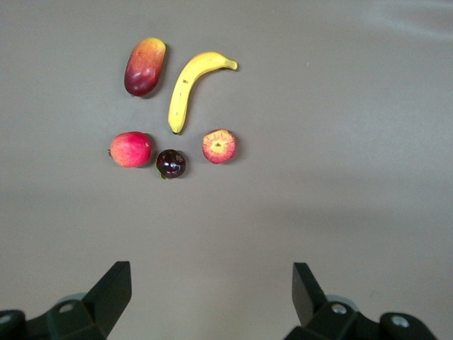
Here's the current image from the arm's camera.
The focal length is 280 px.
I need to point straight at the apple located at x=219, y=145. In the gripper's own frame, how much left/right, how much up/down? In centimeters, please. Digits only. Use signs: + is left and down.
0.9, -8.3

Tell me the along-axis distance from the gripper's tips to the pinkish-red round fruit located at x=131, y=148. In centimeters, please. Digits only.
37.8

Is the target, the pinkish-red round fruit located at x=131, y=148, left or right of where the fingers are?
left

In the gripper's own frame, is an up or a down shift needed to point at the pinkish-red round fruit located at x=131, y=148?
up

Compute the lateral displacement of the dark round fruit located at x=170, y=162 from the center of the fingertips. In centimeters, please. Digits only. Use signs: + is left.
10.6

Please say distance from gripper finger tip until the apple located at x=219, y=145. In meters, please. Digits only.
0.383

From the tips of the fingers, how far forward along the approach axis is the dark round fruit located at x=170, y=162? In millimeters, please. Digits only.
390

